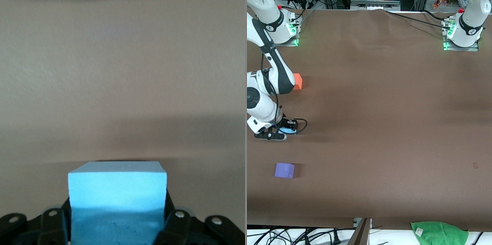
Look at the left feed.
* **the spot at (66, 100) to the blue block at (118, 202) dist:** 0.102 m
* **the spot at (84, 91) to the spot at (235, 153) dist:** 0.154 m
* **the spot at (203, 37) to the spot at (191, 81) dist:** 0.039 m
* **the spot at (207, 82) to the spot at (118, 173) dist:** 0.115 m
* **the blue block at (118, 202) depth:** 0.131 m
